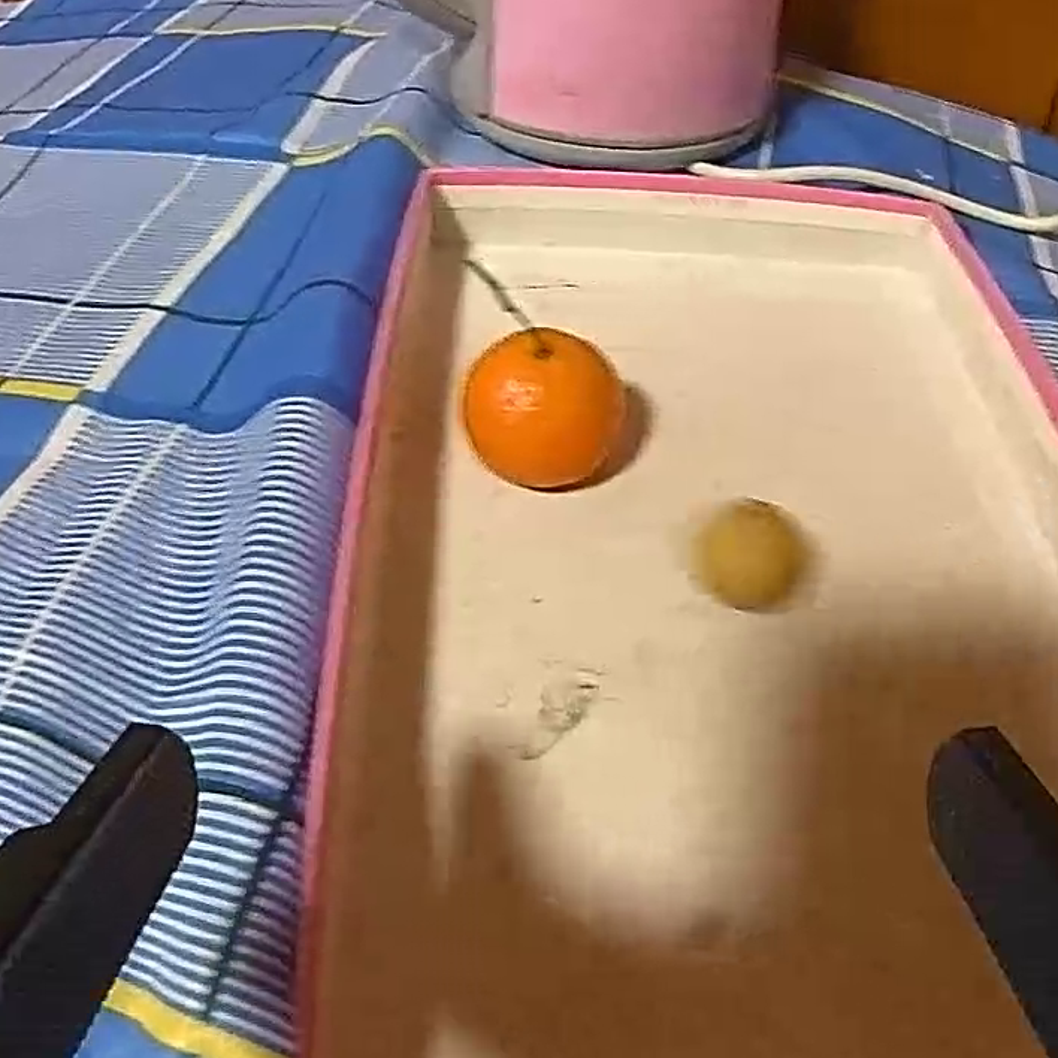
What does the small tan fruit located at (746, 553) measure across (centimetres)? That'd be about 2.6 centimetres.
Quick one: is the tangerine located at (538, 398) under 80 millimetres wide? yep
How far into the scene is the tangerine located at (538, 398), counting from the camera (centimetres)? Its depth is about 21.8 centimetres.
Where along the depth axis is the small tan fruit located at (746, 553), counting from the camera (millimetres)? Approximately 205 millimetres.
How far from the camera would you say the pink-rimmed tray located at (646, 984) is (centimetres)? The pink-rimmed tray located at (646, 984) sits about 15.1 centimetres away.
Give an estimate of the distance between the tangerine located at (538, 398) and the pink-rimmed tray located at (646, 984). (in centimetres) About 13.3 centimetres, straight-line.
